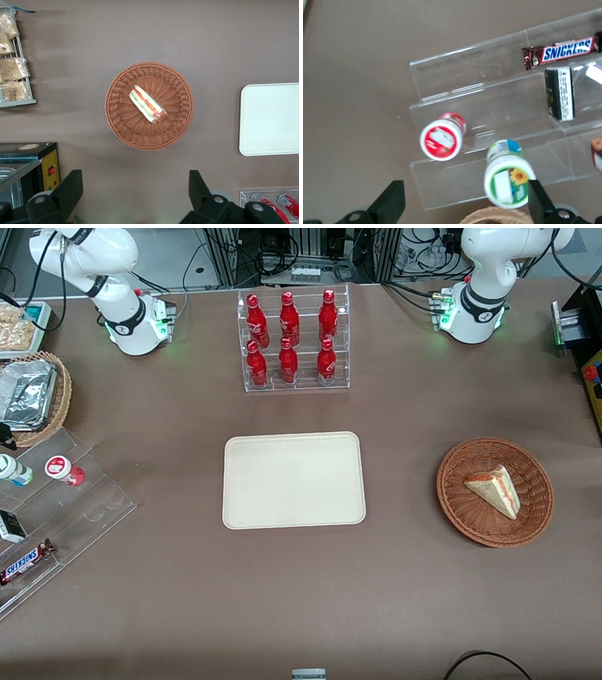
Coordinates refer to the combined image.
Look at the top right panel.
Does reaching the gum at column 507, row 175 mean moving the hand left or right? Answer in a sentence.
Relative to the end effector, the gum at column 507, row 175 falls on the right.
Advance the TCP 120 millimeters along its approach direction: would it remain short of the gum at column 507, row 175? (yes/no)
no
